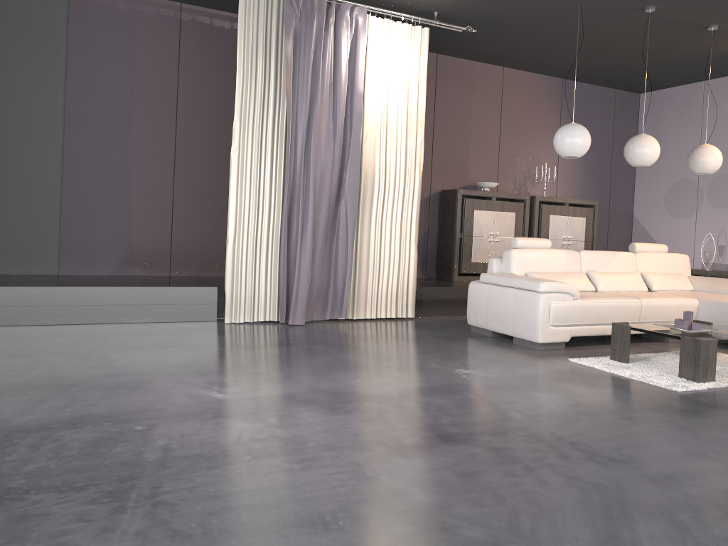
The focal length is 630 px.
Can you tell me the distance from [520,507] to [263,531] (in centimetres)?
83

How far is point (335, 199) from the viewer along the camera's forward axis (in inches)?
225

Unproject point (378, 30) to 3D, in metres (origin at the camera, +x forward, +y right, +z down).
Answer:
(5.90, 0.14, -1.98)

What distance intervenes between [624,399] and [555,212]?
4759 mm

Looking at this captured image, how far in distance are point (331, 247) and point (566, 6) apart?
310cm

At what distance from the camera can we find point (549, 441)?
2686 mm

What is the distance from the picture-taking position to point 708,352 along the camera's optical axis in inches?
155

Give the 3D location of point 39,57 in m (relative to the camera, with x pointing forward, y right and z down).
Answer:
(5.70, -2.94, -1.67)

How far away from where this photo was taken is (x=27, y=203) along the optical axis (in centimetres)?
570

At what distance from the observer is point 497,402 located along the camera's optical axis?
327cm

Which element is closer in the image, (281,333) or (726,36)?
(281,333)

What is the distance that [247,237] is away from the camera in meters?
5.41

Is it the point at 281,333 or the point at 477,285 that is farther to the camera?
the point at 477,285

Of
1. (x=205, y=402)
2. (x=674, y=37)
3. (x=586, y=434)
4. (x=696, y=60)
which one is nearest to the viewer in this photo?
(x=586, y=434)

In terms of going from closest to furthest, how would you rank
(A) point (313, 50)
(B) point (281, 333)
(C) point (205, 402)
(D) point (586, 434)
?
(D) point (586, 434) → (C) point (205, 402) → (B) point (281, 333) → (A) point (313, 50)

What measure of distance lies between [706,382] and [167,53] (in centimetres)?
538

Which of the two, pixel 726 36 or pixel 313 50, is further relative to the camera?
pixel 726 36

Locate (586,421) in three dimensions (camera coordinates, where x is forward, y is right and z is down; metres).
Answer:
(3.00, 1.06, 0.86)

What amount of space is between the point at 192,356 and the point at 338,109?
8.56ft

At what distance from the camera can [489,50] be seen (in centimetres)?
730

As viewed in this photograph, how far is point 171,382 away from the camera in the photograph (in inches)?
133

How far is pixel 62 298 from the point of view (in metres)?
4.93

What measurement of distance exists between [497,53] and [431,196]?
1.84m
